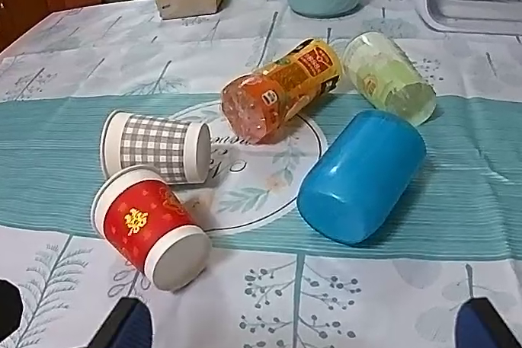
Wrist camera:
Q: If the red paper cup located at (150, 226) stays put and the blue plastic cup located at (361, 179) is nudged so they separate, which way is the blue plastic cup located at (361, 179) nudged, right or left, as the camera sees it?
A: right
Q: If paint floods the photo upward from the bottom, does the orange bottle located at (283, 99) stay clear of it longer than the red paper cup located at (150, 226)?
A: yes
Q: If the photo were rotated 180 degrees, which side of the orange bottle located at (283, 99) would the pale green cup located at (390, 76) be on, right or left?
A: left
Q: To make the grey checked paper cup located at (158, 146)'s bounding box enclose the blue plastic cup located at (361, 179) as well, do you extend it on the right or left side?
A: right
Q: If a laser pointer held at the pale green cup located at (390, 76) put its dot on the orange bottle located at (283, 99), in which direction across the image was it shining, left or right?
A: left
